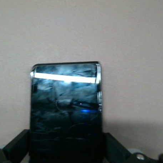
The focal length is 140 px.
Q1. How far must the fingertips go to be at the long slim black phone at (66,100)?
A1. about 51 mm

